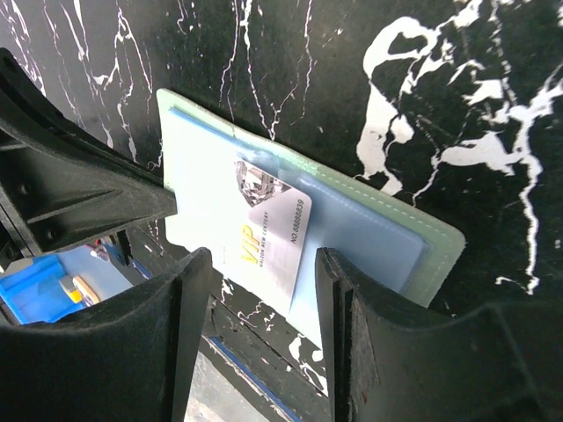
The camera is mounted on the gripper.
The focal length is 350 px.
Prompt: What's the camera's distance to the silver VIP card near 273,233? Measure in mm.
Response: Approx. 160 mm

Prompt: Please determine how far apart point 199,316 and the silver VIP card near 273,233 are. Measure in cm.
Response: Approx. 5.3 cm

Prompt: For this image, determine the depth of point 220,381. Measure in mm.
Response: Approx. 368 mm

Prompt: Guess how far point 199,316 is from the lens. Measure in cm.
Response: Approx. 12.1 cm

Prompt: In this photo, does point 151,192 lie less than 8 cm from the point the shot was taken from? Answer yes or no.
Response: No

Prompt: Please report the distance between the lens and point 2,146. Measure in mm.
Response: Approx. 161 mm

